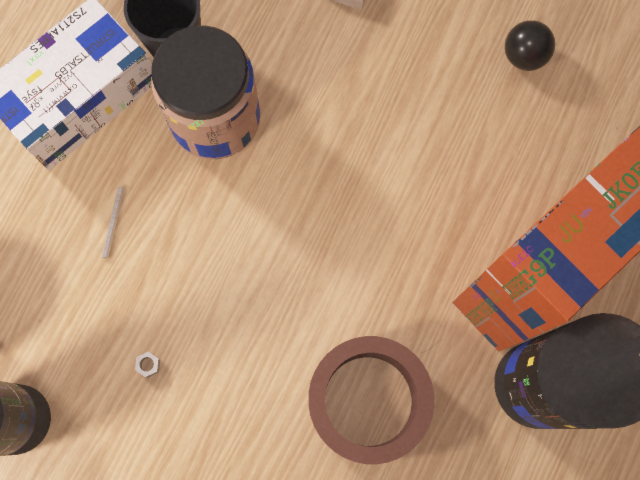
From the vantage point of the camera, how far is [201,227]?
77.8cm

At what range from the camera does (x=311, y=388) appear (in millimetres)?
699

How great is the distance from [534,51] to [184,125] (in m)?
0.32

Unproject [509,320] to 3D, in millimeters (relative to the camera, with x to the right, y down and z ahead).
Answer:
(145, 62, 653)

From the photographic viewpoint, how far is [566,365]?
0.55 meters

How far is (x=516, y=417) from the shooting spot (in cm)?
72.0

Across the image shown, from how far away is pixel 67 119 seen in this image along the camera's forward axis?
0.74m

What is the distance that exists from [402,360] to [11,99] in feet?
1.32

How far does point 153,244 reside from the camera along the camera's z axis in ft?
2.54

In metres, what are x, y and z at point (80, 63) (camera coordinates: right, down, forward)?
(-0.209, -0.154, 0.746)

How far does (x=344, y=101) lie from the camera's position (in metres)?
0.81

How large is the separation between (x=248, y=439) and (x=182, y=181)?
9.49 inches

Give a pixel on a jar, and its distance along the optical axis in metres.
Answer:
(206, 91), 0.688 metres

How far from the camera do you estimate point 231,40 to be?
69.8cm

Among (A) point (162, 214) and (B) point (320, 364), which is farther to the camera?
(A) point (162, 214)

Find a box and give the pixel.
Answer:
[562,255]

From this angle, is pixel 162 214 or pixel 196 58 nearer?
pixel 196 58

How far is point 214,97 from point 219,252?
0.15m

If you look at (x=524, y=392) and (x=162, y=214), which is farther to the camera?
(x=162, y=214)
